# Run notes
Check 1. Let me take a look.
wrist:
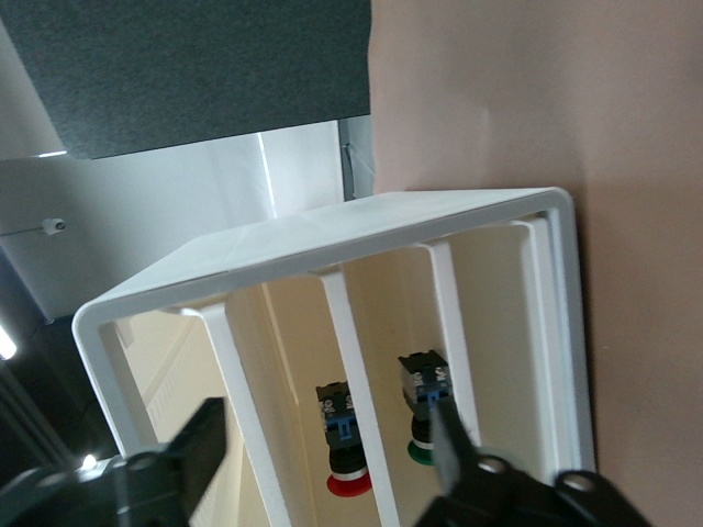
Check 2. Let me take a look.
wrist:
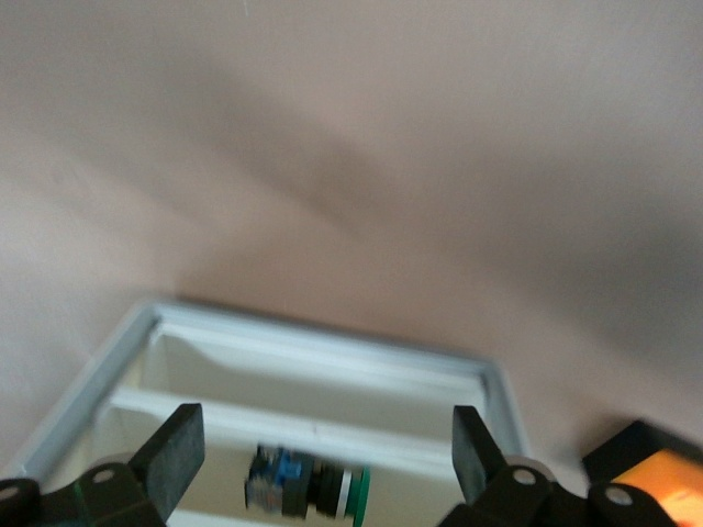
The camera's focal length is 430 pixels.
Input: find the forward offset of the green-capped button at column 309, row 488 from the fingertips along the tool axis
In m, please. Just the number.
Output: 0.099
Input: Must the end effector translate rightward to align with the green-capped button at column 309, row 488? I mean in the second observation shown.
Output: no
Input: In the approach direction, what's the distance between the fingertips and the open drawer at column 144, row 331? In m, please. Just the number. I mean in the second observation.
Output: 0.144
